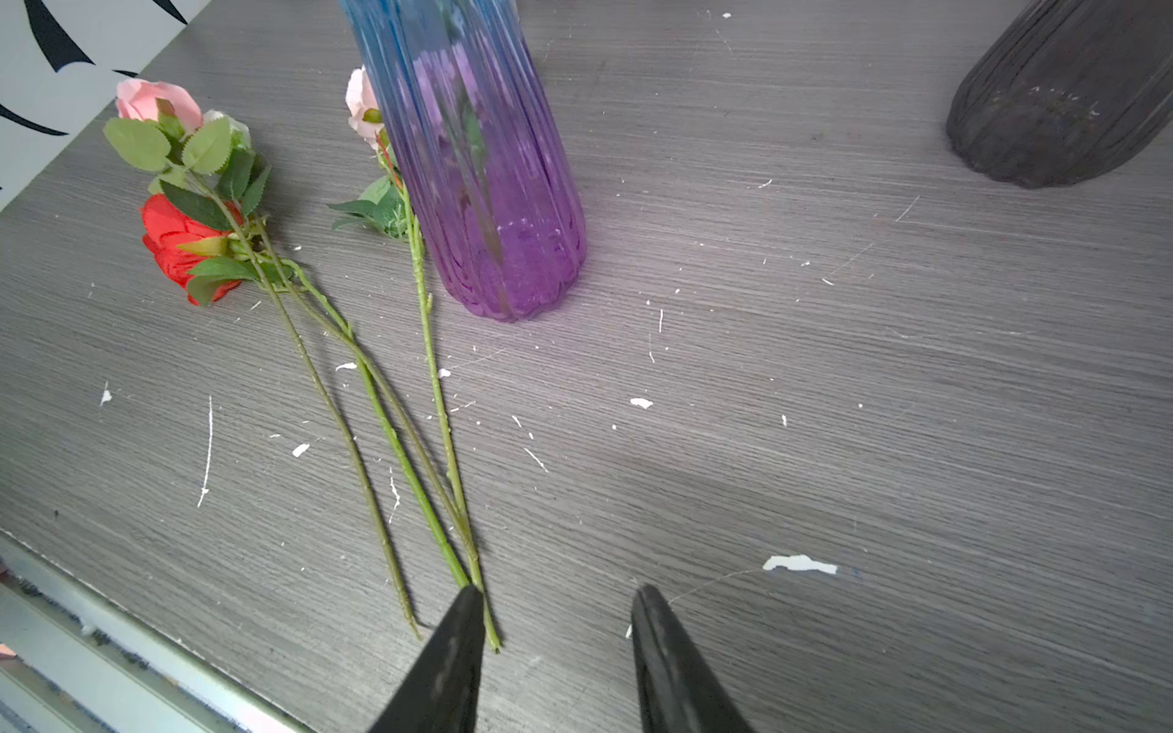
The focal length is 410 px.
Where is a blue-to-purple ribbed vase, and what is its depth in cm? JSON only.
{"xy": [446, 54], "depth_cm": 17.4}
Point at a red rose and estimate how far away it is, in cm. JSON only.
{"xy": [173, 230], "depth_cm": 31.7}
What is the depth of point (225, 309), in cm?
34.5
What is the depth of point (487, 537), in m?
0.24
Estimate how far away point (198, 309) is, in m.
0.35
